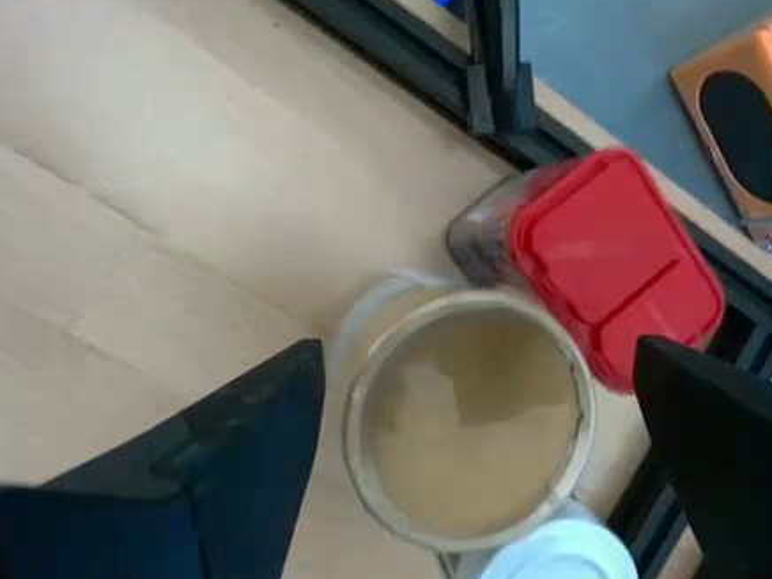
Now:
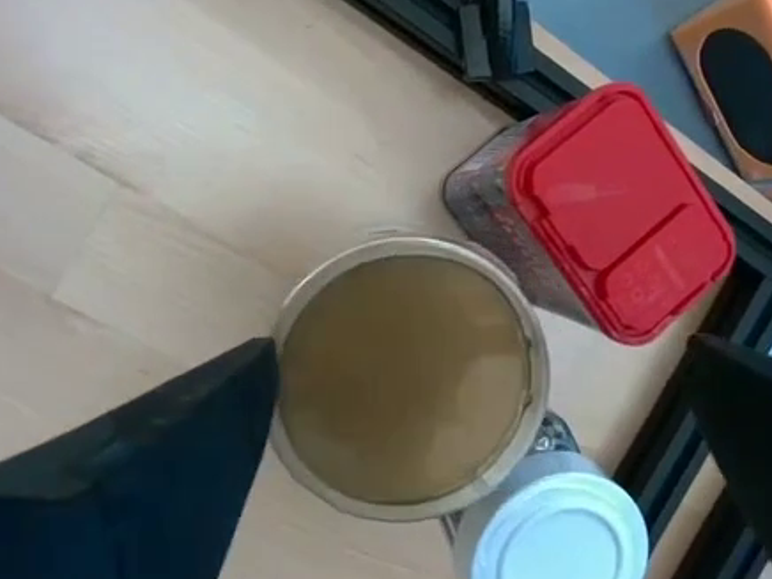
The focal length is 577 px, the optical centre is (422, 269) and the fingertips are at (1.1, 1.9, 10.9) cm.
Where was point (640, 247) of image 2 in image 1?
[633, 301]
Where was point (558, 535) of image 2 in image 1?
[554, 577]
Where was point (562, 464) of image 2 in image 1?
[557, 511]
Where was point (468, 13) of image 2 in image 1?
[474, 73]
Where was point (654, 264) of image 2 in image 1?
[647, 318]
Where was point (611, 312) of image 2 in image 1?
[606, 363]
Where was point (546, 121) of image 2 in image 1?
[546, 178]
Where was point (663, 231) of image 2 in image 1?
[655, 286]
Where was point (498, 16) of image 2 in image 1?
[502, 77]
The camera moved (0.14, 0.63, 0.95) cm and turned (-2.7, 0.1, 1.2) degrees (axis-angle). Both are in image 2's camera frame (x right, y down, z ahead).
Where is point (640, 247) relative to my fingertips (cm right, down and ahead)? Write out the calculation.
In image 1: (633, 301)
Lens distortion: small
Without the rotation = (633, 301) rotated by (2.7, -0.1, -1.2) degrees = (632, 269)
Shift in y = 269 - 247 = 22 px
Pixels from centre = 269 - 269 = 0 px
Depth = (focal length * move down - pixels from centre * move ahead) / shift = (577 * 0.63 - 0 * 0.95) / 22 = (363.51 - 0) / 22 = 363.51 / 22 = 16.5 cm
Right of the camera = (x - centre x) * depth / focal length = (640 - 422) * 16.5 / 577 = 6.2 cm
Down from the camera = (y - centre y) * depth / focal length = (247 - 269) * 16.5 / 577 = -0.6 cm
From the fingertips = (right, down, depth) - fingertips = (6.2, -0.6, 16.5) - (1.1, 1.9, 10.9) = (5.1, -2.5, 5.6) cm
Would the fingertips close on that exact spot? no
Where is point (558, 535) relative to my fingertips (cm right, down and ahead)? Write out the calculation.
In image 1: (554, 577)
Lens distortion: small
Without the rotation = (554, 577) rotated by (2.7, -0.1, -1.2) degrees = (556, 540)
Shift in y = 540 - 535 = 5 px, too small to triangulate
Depth: about 13.2 cm
Right of the camera = (x - centre x) * depth / focal length = (558 - 422) * 13.2 / 577 = 3.1 cm
Down from the camera = (y - centre y) * depth / focal length = (535 - 269) * 13.2 / 577 = 6.1 cm
From the fingertips = (right, down, depth) - fingertips = (3.1, 6.1, 13.2) - (1.1, 1.9, 10.9) = (2.0, 4.2, 2.3) cm
Would the fingertips close on that exact spot? no
